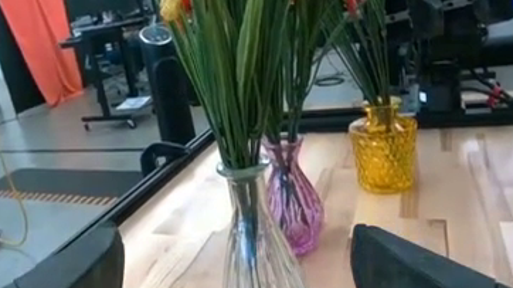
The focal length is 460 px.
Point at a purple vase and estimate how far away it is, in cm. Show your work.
Pixel: (296, 206)
Opposite edges: (275, 143), (310, 250)
Size in pixels = sqrt((310 - 275)^2 + (250 - 143)^2) = 113 px
Actual size ≈ 11.0 cm
Depth = focal length * actual size / size in pixels = 460 * 11.0 / 113 = 44.8 cm
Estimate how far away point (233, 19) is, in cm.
22.4
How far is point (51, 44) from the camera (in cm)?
547.6
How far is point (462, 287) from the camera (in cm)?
7.3
